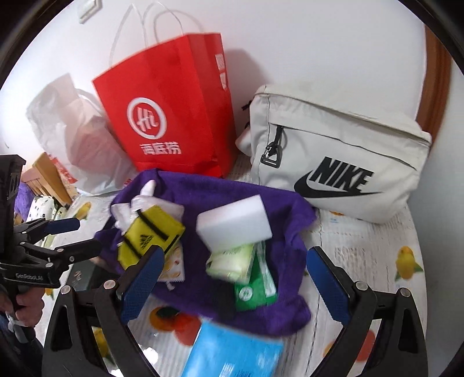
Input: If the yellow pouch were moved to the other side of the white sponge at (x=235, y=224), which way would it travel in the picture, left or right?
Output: right
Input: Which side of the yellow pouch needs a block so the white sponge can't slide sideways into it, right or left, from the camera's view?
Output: right
